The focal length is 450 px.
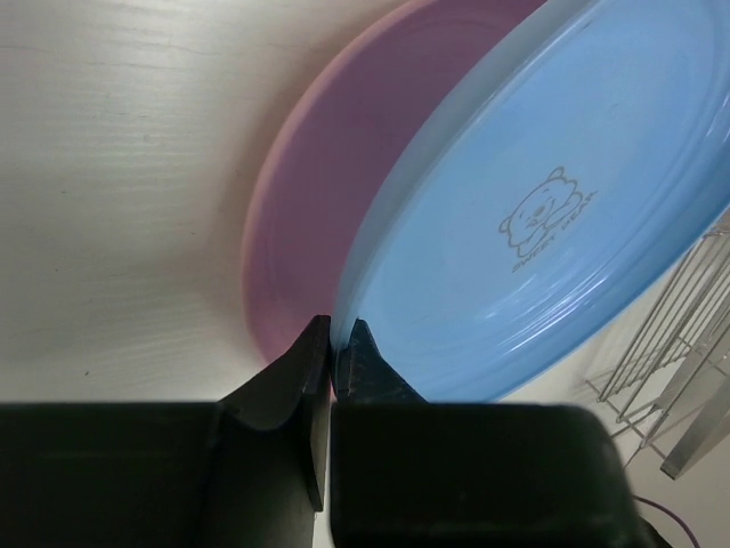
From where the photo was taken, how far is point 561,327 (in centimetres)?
22.6

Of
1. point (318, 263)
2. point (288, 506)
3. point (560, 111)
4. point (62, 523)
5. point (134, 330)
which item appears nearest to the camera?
point (62, 523)

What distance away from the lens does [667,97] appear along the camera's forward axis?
16.1 centimetres

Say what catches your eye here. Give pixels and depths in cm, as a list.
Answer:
- pink plate (302,216): 17.9 cm
- blue plate (548,216): 17.8 cm

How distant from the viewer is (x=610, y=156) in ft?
0.57

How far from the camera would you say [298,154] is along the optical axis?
0.16 meters

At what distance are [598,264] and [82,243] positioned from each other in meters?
0.22

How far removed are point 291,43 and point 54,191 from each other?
3.34 inches

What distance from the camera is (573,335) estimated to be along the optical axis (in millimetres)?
227

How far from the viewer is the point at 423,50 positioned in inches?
6.59

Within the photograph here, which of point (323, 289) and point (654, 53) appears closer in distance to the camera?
point (654, 53)

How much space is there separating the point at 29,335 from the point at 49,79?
0.08 m

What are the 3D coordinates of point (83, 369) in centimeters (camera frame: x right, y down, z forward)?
(-10.1, 3.4, 16.4)

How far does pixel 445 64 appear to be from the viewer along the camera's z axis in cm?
17.5

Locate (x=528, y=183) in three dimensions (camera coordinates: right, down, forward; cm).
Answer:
(6.1, -3.3, 15.7)

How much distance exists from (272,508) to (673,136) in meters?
0.20

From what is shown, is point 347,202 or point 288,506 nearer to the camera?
point 288,506

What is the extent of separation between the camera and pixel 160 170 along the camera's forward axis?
142mm
